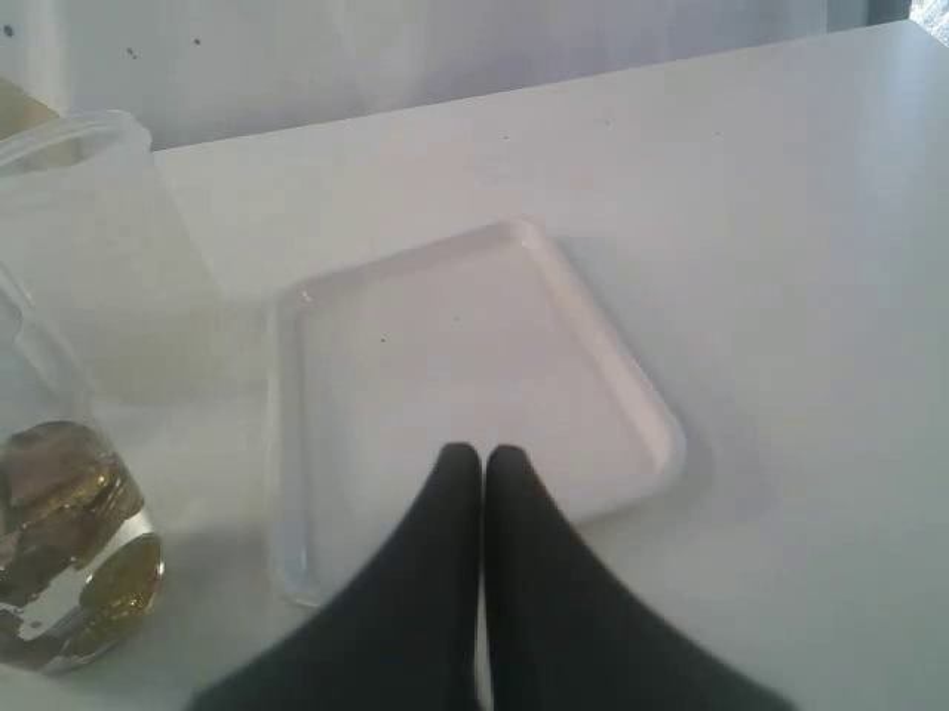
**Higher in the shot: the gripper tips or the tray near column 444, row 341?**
the tray near column 444, row 341

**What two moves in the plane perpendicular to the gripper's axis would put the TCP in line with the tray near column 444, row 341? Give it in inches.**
0.6in left and 3.4in down

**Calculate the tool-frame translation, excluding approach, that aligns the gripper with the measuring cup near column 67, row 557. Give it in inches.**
6.3in left and 4.5in down

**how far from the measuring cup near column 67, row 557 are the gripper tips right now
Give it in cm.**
24.2cm

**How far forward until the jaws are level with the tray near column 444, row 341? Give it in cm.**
29.6cm

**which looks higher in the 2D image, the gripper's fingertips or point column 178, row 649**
the gripper's fingertips

